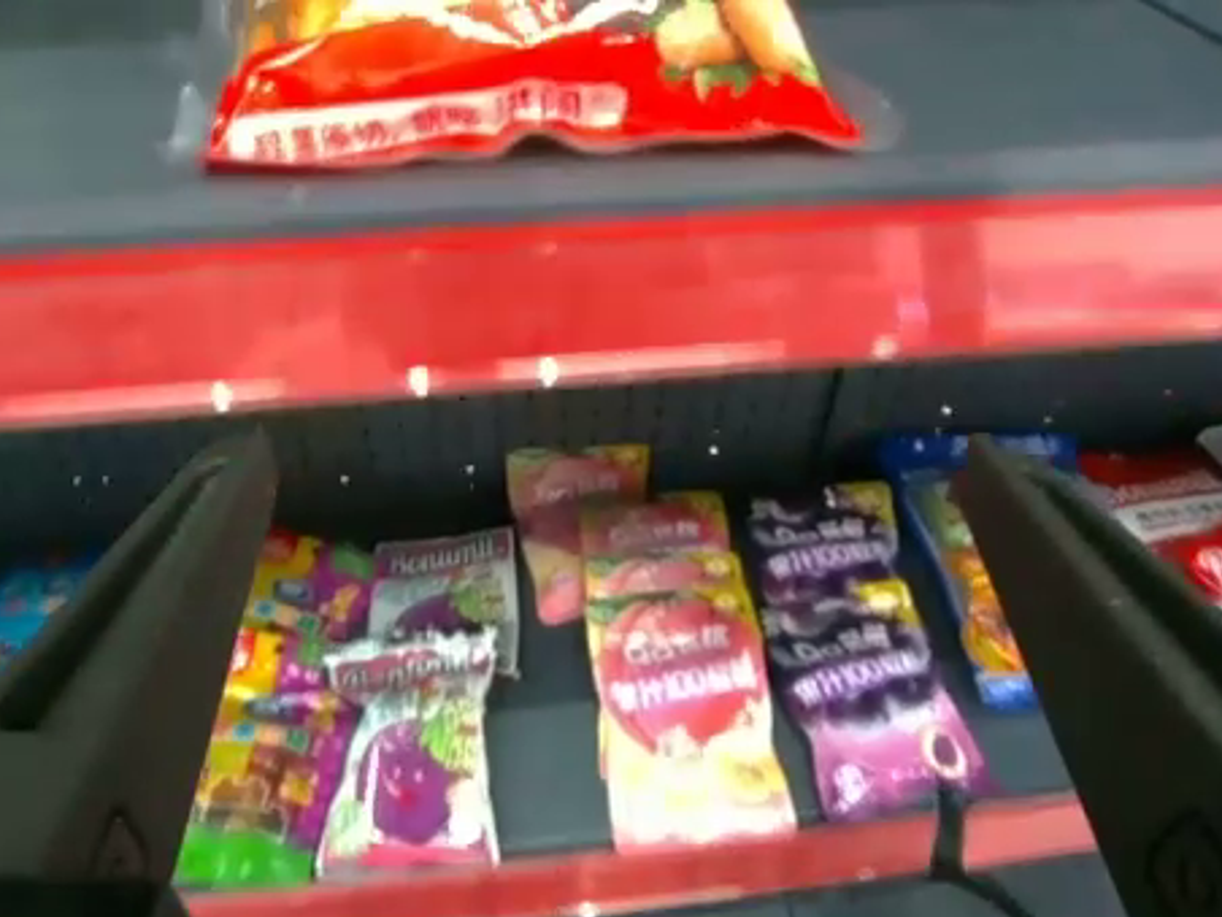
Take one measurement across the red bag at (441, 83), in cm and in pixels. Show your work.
True size ≈ 15.5 cm
Edge pixels: (228, 83), (820, 83)
Size in the image = 820 − 228 = 592 px
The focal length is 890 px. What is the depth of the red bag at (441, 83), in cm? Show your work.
Distance from the camera = focal length × true size / size in the image = 890 × 15.5 / 592 = 23.3 cm
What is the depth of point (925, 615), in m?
0.614
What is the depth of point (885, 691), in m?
0.567
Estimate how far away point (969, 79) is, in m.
0.265
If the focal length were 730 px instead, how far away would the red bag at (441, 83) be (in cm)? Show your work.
Distance from the camera = focal length × true size / size in the image = 730 × 15.5 / 592 = 19.1 cm
